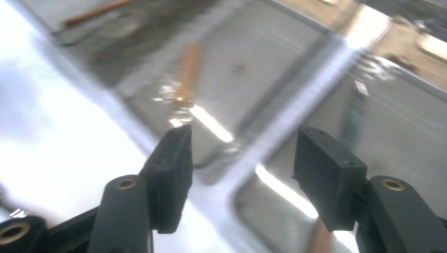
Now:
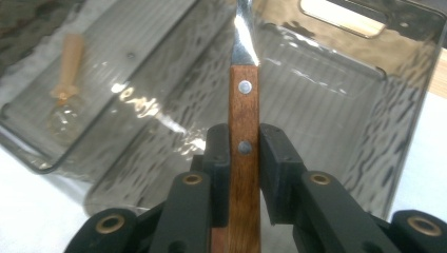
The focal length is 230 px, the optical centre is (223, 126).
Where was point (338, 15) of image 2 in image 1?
out of view
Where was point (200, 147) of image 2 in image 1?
hidden
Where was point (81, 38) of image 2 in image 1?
[200, 48]
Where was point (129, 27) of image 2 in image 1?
[240, 43]
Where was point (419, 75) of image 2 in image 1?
out of view
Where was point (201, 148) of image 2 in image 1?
hidden
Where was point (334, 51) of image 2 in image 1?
out of view
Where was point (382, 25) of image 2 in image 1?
out of view
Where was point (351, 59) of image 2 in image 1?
out of view
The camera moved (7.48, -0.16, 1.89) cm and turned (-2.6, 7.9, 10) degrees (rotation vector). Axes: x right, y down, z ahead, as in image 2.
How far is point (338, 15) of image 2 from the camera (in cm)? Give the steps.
In image 1: out of view, so can't triangulate
Depth by eye ≈ 22.9 cm
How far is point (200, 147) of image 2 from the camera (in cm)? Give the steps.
In image 1: hidden, so can't triangulate
Depth by eye ≈ 22.1 cm
